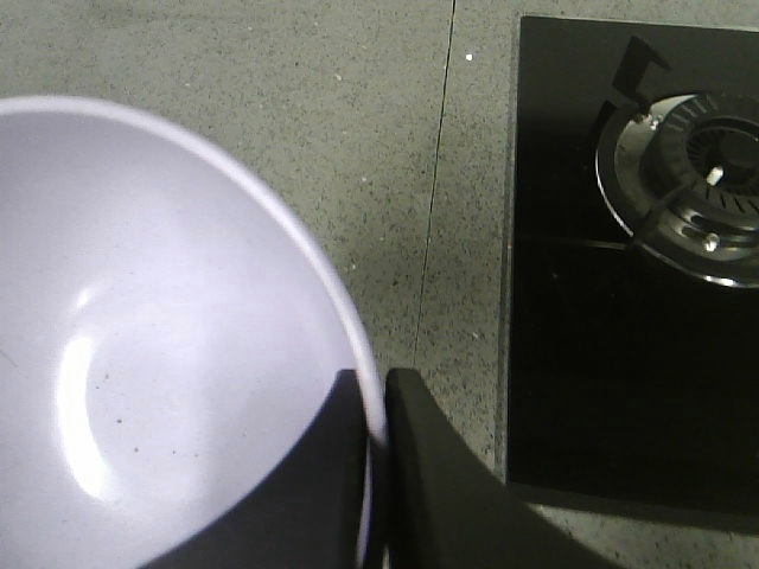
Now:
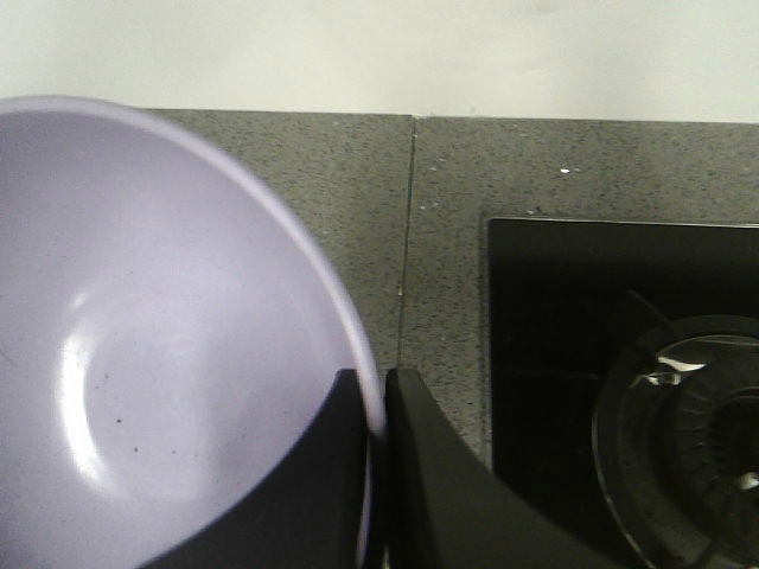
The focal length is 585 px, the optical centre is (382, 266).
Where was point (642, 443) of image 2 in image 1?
[633, 161]
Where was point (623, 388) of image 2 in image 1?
[622, 127]
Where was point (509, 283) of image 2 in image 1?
[535, 62]
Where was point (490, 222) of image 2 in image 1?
[522, 21]
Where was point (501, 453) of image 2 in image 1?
[521, 170]
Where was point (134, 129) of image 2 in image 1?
moved
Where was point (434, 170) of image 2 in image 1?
out of view
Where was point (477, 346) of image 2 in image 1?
[506, 105]
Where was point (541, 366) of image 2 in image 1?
[557, 117]
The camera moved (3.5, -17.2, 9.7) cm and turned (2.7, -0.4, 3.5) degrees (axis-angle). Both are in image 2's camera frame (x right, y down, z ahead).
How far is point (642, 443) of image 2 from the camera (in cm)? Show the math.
Same point in image 1: (633, 161)
Lens distortion: small
Without the rotation = (633, 161) rotated by (-2.7, 0.4, -3.5) degrees = (630, 174)
Disparity in y = 174 − 443 = -269 px
Pixels from centre = 174 − 266 = -92 px
Depth = (focal length × move down − pixels from centre × move ahead) ÷ disparity = (585 × (-17.2) − (-92) × 9.7) ÷ (-269) = (-10062 − (-892.4)) ÷ (-269) = -9169.6 ÷ (-269) = 34.1 cm
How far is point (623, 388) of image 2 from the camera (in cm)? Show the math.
Same point in image 1: (622, 127)
Lens distortion: small
Without the rotation = (622, 127) rotated by (-2.7, 0.4, -3.5) degrees = (616, 141)
Disparity in y = 141 − 388 = -247 px
Pixels from centre = 141 − 266 = -125 px
Depth = (focal length × move down − pixels from centre × move ahead) ÷ disparity = (585 × (-17.2) − (-125) × 9.7) ÷ (-247) = (-10062 − (-1212.5)) ÷ (-247) = -8849.5 ÷ (-247) = 35.8 cm
